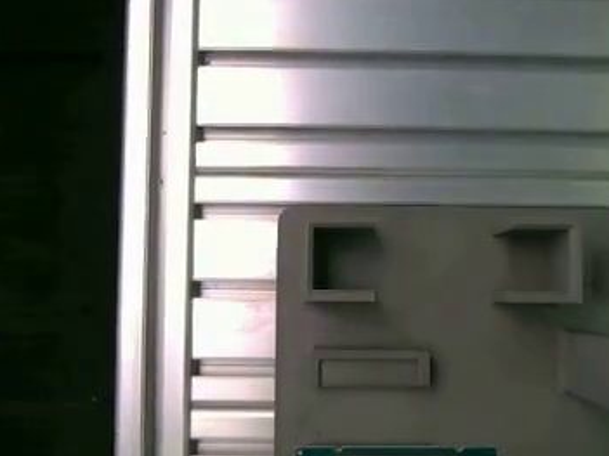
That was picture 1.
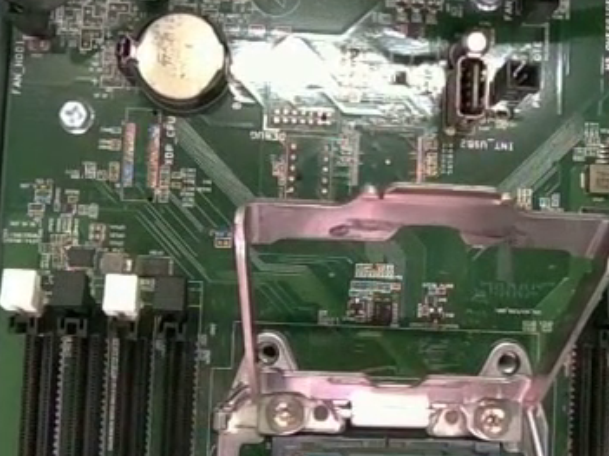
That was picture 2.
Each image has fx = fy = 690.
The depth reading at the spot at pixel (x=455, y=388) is 15.2 cm.
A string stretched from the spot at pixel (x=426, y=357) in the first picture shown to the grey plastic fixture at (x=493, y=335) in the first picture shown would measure 3.9 cm.
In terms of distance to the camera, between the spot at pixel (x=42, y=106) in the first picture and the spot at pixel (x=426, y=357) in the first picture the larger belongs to the spot at pixel (x=42, y=106) in the first picture.
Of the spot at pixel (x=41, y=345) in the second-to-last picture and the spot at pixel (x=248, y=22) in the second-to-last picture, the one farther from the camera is the spot at pixel (x=41, y=345) in the second-to-last picture.
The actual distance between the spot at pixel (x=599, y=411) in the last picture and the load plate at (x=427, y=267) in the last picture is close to 5.2 cm.
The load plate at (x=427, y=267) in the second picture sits 15.9 cm from the camera.
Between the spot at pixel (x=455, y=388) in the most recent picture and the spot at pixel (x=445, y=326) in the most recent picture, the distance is 1.5 cm.
